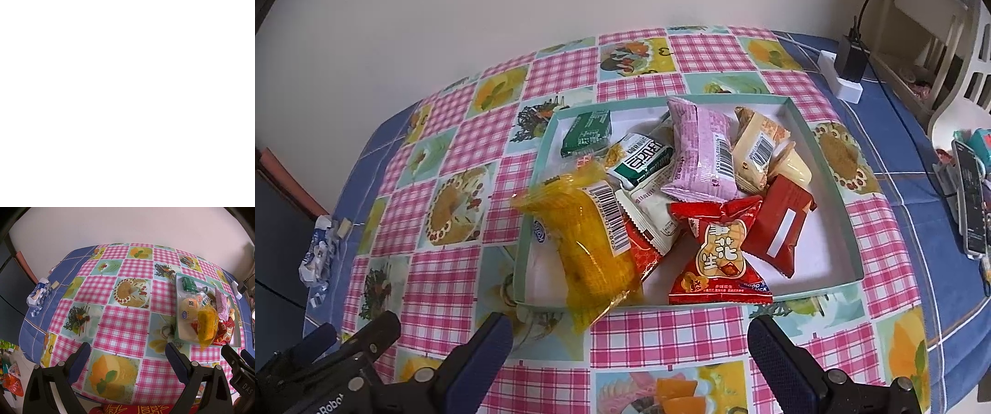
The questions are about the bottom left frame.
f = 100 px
The estimated depth of the round white bun pack at pixel (190, 307) from the camera is 7.9 inches.
In this photo, of the spot at pixel (172, 298) and the spot at pixel (59, 277), the one closer to the camera is the spot at pixel (172, 298).
Looking through the camera, the spot at pixel (99, 377) is about 7.4 inches away.
From the viewpoint of this photo, the spot at pixel (51, 341) is 9.1 inches away.
Relative to the camera, the spot at pixel (174, 298) sits at a depth of 10.7 inches.
Measured from the camera, the spot at pixel (119, 367) is 7.8 inches away.
The straight-line distance between the spot at pixel (51, 341) and the spot at pixel (98, 378) is 7.3 inches.
Along the camera's viewing axis, the spot at pixel (98, 378) is 7.4 inches out.
